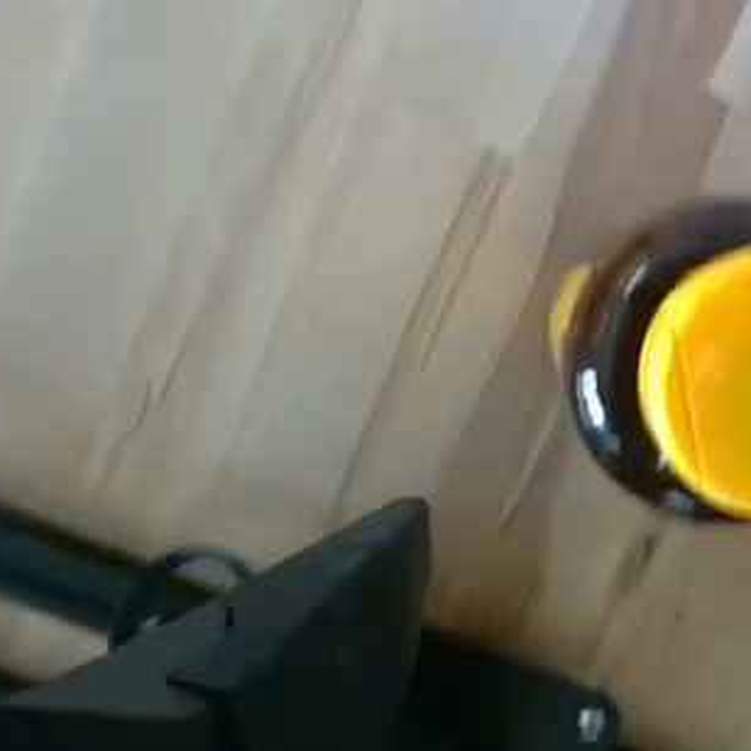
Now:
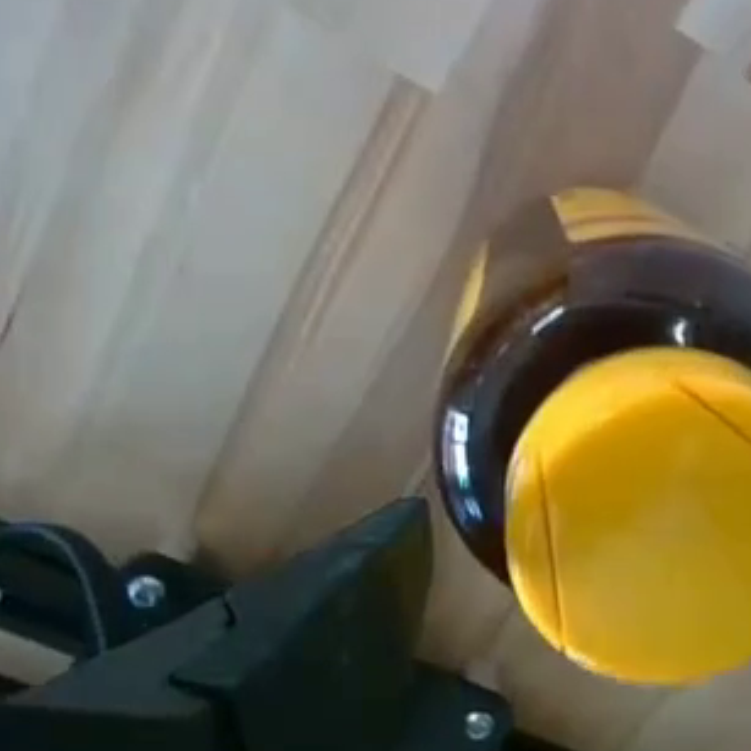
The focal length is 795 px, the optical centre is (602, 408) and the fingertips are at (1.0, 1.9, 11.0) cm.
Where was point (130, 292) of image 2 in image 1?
[269, 346]
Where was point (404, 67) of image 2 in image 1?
[491, 140]
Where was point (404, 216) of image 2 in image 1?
[494, 265]
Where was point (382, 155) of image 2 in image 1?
[474, 216]
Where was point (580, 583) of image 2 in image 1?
[713, 414]
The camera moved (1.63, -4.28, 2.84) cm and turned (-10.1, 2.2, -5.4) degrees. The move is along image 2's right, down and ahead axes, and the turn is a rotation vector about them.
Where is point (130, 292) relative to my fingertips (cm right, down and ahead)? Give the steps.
Same point in image 1: (269, 346)
Lens distortion: small
Corrected for the turn = (269, 346) rotated by (10.1, -2.2, 5.4) degrees = (235, 165)
Shift in y = 165 - 292 = -127 px
Pixels from centre = 165 - 408 = -243 px
Depth = (focal length * move down - pixels from centre * move ahead) / shift = (795 * (-4.28) - (-243) * 2.84) / (-127) = (-3402.6 - (-690.12)) / (-127) = -2712.48 / (-127) = 21.4 cm
Right of the camera ≈ -12.9 cm
Down from the camera ≈ -3.1 cm
From the fingertips = (right, down, depth) - fingertips = (-12.9, -3.1, 21.4) - (1.0, 1.9, 11.0) = (-13.9, -5.0, 10.4) cm
Is that point where the fingertips would close? no
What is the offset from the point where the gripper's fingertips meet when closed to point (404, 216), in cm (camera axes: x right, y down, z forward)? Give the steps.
Same point in image 1: (494, 265)
Lens distortion: small
Corrected for the turn = (494, 265) rotated by (10.1, -2.2, 5.4) degrees = (478, 101)
Shift in y = 101 - 216 = -115 px
Pixels from centre = 101 - 408 = -307 px
Depth = (focal length * move down - pixels from centre * move ahead) / shift = (795 * (-4.28) - (-307) * 2.84) / (-115) = (-3402.6 - (-871.88)) / (-115) = -2530.72 / (-115) = 22.0 cm
Right of the camera = (x - centre x) * depth / focal length = (404 - 602) * 22.0 / 795 = -5.5 cm
Down from the camera = (y - centre y) * depth / focal length = (216 - 408) * 22.0 / 795 = -5.3 cm
From the fingertips = (right, down, depth) - fingertips = (-5.5, -5.3, 22.0) - (1.0, 1.9, 11.0) = (-6.5, -7.2, 11.0) cm
Is that point where the fingertips would close? no
